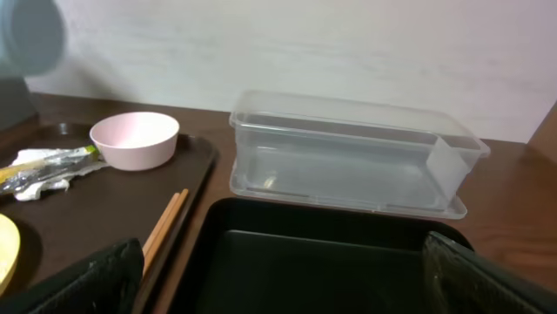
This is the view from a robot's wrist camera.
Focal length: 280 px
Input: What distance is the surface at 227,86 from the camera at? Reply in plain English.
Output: The surface at 227,86 sits about 59.6 cm away.
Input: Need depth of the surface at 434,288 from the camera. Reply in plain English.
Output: Approximately 8.4 cm.
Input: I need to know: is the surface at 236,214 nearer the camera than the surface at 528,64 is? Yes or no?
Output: Yes.
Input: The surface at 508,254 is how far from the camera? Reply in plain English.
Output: Looks like 32.3 cm.
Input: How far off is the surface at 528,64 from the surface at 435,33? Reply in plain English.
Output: Roughly 19.8 cm.
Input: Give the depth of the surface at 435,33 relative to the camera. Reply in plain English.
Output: I'd estimate 52.3 cm.
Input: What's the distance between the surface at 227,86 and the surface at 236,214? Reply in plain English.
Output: I'd say 36.0 cm.
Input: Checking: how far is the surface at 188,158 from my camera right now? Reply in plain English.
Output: Depth: 43.4 cm.
